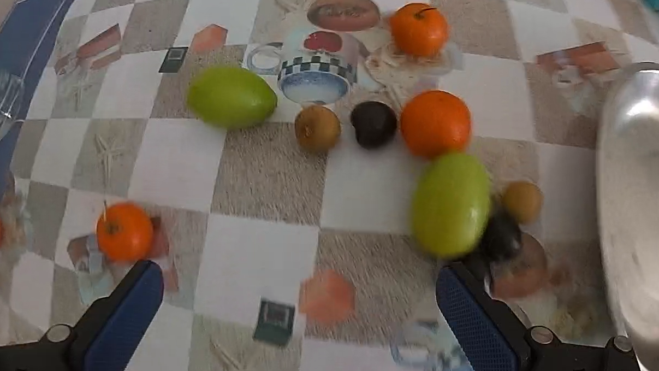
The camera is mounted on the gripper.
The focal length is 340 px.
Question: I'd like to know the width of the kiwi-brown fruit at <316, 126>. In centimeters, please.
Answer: 2.5 centimeters.

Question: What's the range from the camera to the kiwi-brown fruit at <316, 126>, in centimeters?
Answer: 17.7 centimeters.

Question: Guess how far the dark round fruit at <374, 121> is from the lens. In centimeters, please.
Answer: 17.8 centimeters.

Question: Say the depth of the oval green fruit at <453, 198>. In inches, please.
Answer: 5.4 inches.

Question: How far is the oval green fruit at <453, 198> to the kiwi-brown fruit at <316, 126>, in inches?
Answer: 3.1 inches.

